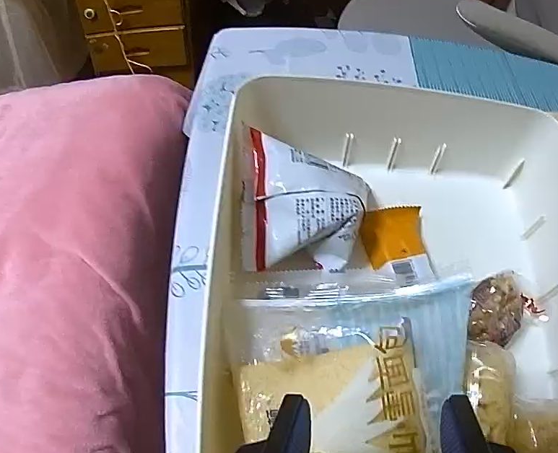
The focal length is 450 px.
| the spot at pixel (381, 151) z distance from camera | 354 mm |
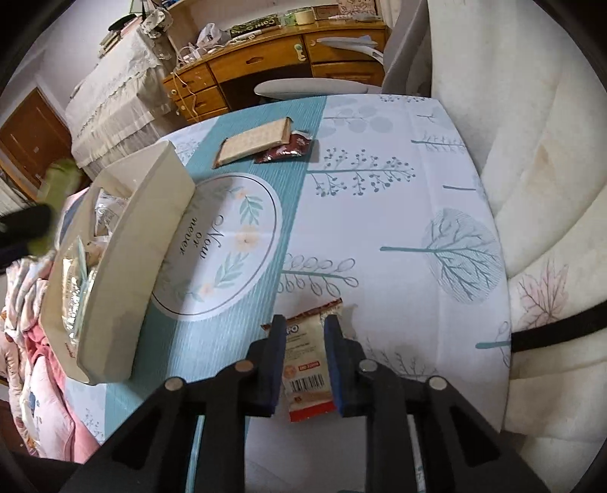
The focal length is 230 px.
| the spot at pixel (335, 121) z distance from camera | 307 mm |
